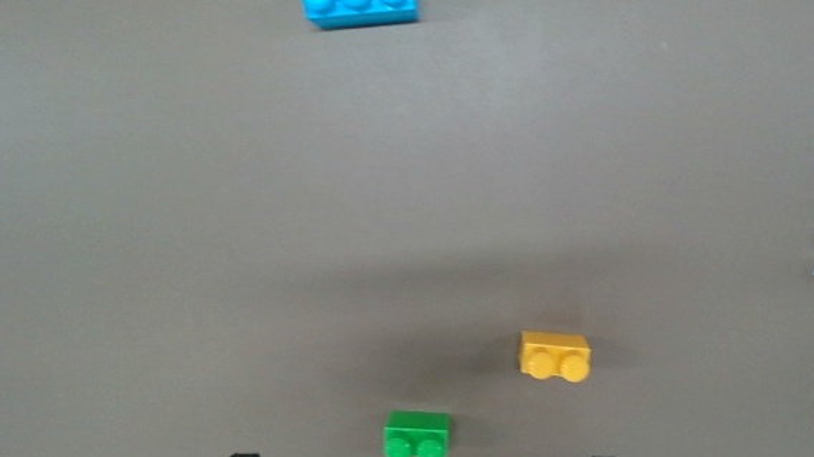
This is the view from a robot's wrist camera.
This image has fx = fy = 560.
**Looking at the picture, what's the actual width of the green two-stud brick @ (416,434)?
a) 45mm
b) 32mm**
a

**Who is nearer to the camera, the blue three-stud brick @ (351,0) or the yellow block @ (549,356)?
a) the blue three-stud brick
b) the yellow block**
a

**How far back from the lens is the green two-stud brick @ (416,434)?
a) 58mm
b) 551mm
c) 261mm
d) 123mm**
b

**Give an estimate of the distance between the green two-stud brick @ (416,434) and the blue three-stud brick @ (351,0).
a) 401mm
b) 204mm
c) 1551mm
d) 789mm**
a

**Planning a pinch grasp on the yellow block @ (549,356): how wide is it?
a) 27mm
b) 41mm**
b

